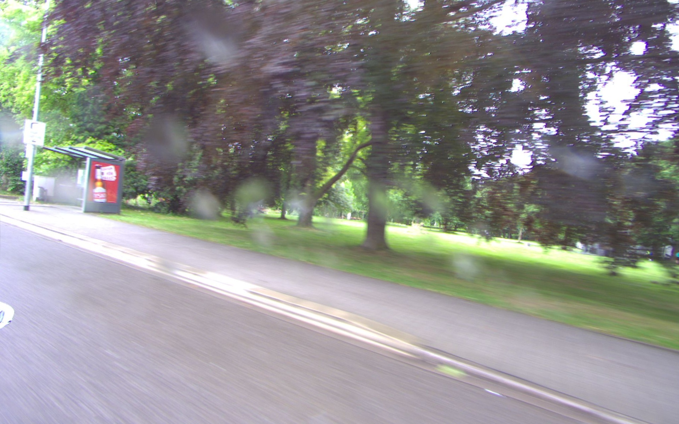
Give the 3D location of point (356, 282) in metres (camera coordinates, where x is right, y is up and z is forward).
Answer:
(0.33, -1.22, 7.22)

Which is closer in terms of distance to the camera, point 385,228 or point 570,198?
point 570,198

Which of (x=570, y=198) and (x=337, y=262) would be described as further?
(x=337, y=262)

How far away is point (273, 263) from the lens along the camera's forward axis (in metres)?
8.35

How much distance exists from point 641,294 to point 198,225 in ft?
55.5

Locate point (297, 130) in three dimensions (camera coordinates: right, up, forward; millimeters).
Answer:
(-761, 1534, 6101)

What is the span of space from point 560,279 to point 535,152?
8.05 metres

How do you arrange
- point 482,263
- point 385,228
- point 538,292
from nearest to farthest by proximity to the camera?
point 538,292 < point 385,228 < point 482,263

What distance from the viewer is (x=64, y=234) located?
9.43m

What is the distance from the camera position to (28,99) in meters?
17.3

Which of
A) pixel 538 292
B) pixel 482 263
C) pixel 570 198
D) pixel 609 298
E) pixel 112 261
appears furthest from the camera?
pixel 482 263

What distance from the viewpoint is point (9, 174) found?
2396cm

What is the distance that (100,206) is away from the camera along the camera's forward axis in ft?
51.9

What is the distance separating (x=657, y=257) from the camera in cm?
693

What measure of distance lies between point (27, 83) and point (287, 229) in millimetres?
14654

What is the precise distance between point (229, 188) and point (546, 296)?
11981 millimetres

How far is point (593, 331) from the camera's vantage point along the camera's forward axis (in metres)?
5.77

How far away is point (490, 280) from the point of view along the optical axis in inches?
367

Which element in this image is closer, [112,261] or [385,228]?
[112,261]

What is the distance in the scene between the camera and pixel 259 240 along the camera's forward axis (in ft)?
43.6

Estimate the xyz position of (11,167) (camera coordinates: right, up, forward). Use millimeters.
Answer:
(-22559, 3574, 23851)

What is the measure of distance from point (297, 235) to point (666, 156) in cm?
1486

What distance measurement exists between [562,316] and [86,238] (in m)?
11.1
